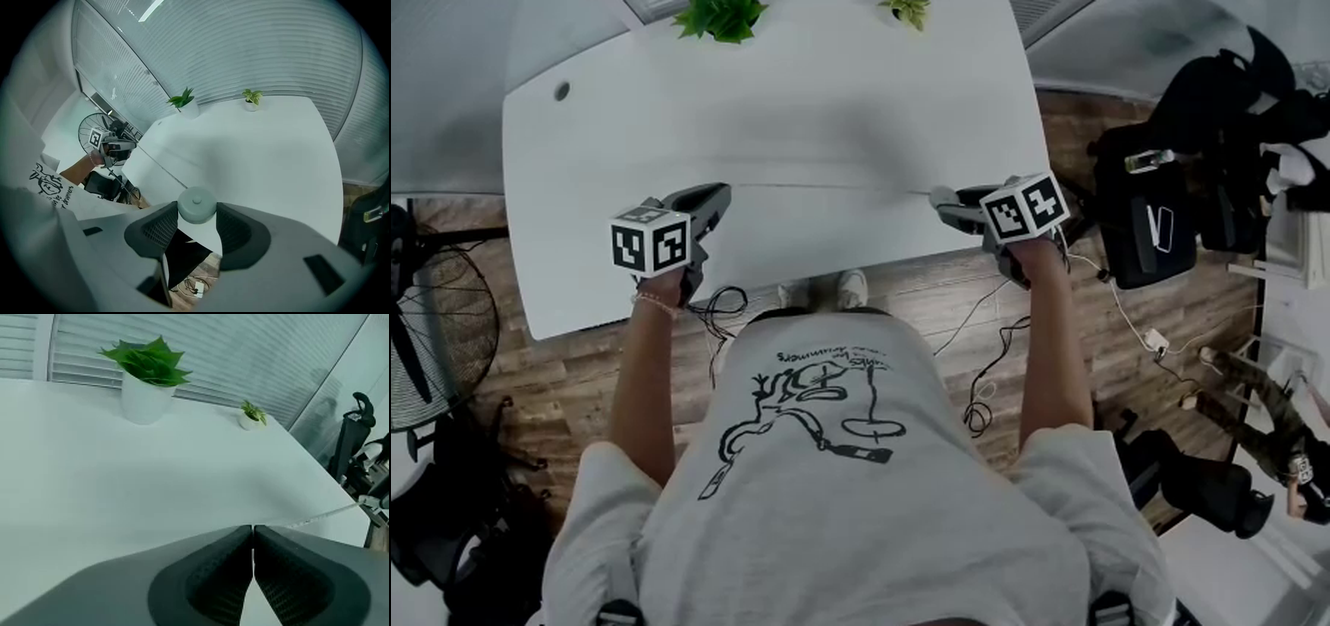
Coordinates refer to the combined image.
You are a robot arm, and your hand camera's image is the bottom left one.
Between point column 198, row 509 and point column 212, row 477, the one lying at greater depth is point column 212, row 477.
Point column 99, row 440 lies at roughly 321 mm from the camera.
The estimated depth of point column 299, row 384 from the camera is 706 mm.
